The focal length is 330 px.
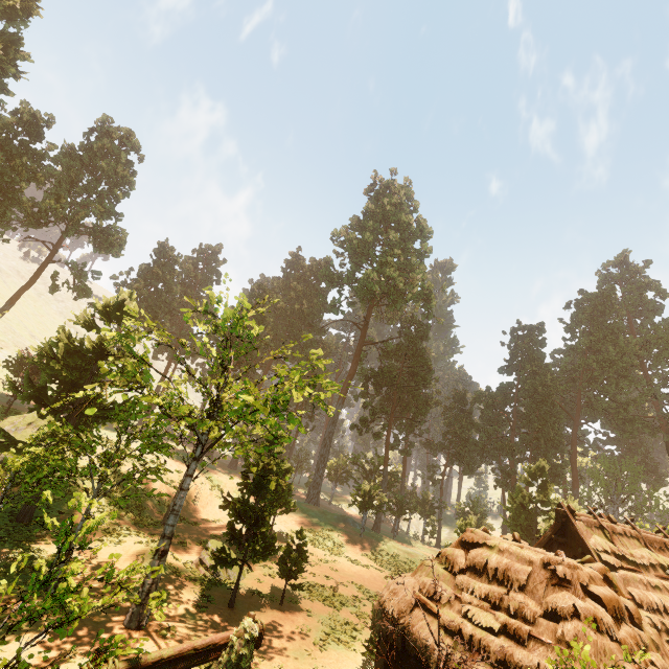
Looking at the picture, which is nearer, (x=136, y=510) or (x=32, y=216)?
(x=136, y=510)

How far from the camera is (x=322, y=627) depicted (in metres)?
16.7

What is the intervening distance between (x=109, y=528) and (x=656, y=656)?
25116 millimetres

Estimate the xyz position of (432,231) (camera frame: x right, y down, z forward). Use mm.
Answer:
(15732, -16574, 53844)

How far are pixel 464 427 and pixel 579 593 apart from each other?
47898 mm

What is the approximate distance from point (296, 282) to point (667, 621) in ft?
167

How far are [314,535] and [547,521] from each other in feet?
66.5

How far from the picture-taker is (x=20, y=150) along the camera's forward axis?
29.8 m

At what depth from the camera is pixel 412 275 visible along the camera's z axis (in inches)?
1907

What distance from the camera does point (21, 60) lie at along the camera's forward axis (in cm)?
2709

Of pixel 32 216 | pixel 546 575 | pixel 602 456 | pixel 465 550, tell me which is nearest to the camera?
pixel 546 575

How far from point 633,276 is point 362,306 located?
51394 mm

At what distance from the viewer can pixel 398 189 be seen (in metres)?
57.2

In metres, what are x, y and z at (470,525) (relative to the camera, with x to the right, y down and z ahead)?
(9.41, 13.15, 23.06)

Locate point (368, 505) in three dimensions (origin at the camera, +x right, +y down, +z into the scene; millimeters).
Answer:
(3640, 18314, 35844)

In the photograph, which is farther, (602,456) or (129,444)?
(602,456)

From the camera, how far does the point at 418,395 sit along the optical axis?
47188mm

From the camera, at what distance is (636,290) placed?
59.6m

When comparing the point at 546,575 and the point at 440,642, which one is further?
the point at 546,575

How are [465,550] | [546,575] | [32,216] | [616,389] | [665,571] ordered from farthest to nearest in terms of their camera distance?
[616,389], [32,216], [665,571], [465,550], [546,575]

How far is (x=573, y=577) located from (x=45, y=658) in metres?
11.5

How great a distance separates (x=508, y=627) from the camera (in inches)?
331

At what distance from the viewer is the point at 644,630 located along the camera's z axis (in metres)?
9.51
